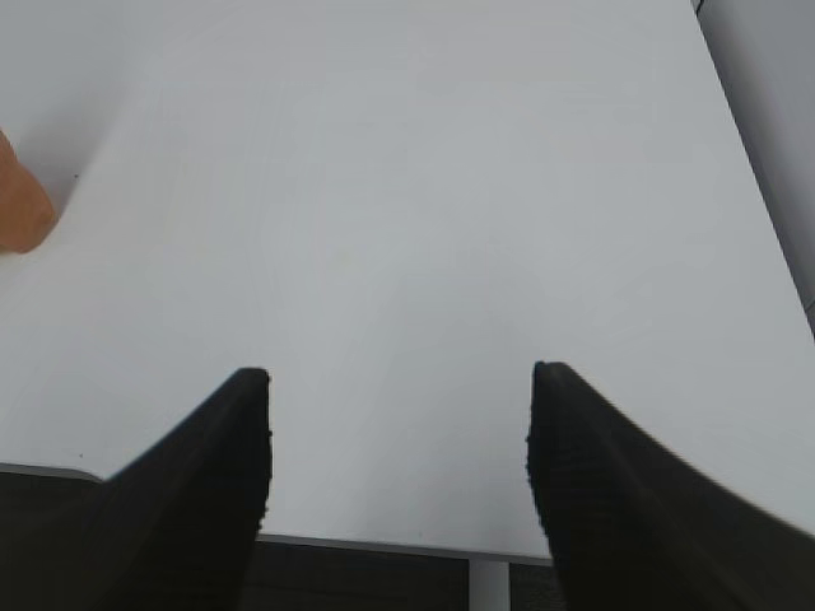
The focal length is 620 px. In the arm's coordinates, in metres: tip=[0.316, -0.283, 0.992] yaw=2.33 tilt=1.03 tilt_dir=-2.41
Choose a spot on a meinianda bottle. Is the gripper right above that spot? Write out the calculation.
Meinianda bottle: pixel (19, 204)
Going straight down, the gripper lands at: (375, 598)
Offset right in the image ≈ -0.232 m
Offset up in the image ≈ 0.227 m
Image right, in the arm's axes = (cos(yaw), sin(yaw)) = (cos(2.33), sin(2.33)) = (-0.688, 0.725)
Image up, in the arm's axes = (-sin(yaw), cos(yaw)) = (-0.725, -0.688)
Move = offset right * image right + offset up * image up = -0.232 * (-0.688, 0.725) + 0.227 * (-0.725, -0.688) = (-0.005, -0.324) m
New position = tip + move = (0.316, -0.283) + (-0.005, -0.324) = (0.311, -0.607) m
Length of the move = sqrt((-0.005)^2 + (-0.324)^2) = 0.324 m
Lined up (within 0.02 m)? 0.324 >= 0.02, so no
